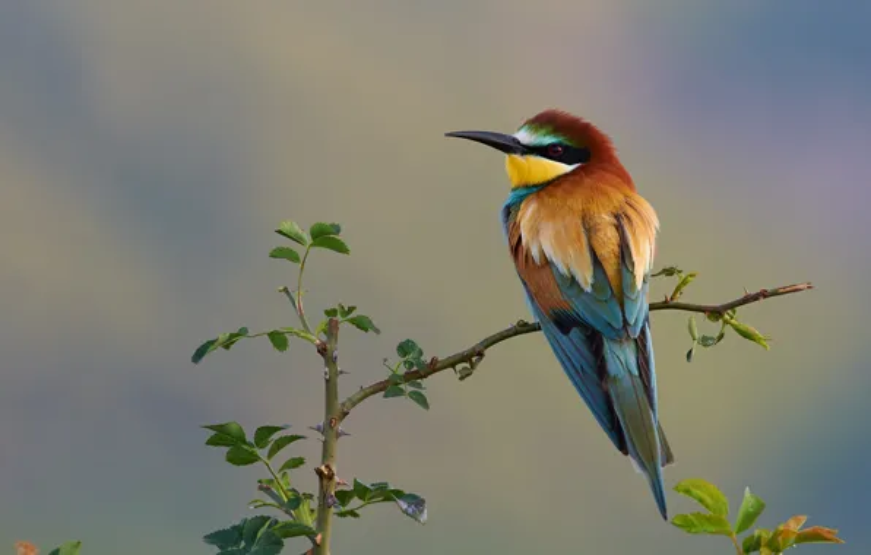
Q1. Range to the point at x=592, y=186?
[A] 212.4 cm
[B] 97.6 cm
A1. B

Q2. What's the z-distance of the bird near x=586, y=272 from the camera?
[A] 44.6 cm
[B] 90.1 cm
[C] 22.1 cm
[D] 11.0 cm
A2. B

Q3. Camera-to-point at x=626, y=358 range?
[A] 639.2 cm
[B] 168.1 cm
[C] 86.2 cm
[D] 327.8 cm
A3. C

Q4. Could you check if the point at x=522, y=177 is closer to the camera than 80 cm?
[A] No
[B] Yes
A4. A

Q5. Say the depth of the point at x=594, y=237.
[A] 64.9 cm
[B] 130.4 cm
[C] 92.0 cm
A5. C

